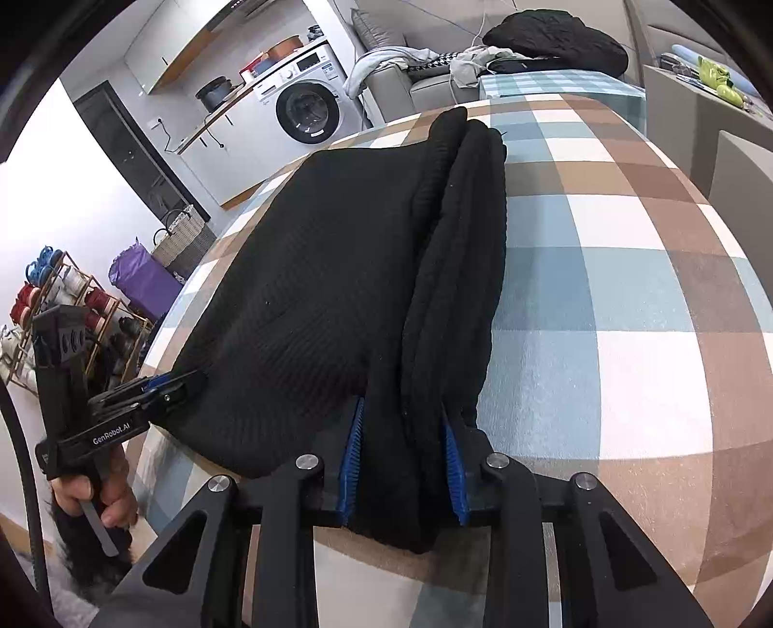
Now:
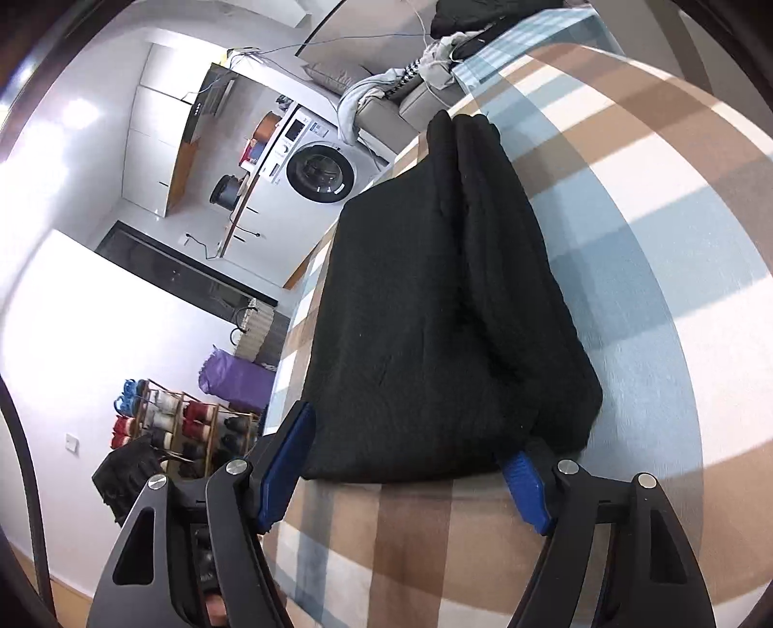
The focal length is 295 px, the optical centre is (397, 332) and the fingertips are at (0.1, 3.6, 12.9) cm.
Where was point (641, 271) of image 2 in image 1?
[581, 285]
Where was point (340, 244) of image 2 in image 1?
[289, 190]
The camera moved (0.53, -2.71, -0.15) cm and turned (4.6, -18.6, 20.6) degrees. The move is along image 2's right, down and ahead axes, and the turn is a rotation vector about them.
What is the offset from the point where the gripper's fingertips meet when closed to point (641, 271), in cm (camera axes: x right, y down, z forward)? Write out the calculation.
In image 1: (581, 285)
Lens distortion: too large to triangulate
Estimated depth ≈ 10.9 cm
Right of the camera ≈ 12.4 cm
Down from the camera ≈ -3.1 cm
From the fingertips = (right, down, depth) - fingertips = (12.4, -3.1, 10.9) - (0.1, 3.6, 12.9) = (12.3, -6.7, -2.0) cm
If I closed now, would that point be between the fingertips? no
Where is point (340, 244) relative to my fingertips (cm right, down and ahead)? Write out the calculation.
In image 1: (289, 190)
Lens distortion: too large to triangulate
Estimated depth ≈ 32.1 cm
Right of the camera ≈ -6.6 cm
Down from the camera ≈ -10.0 cm
From the fingertips = (right, down, depth) - fingertips = (-6.6, -10.0, 32.1) - (0.1, 3.6, 12.9) = (-6.7, -13.6, 19.2) cm
If I closed now, would that point be between the fingertips? no
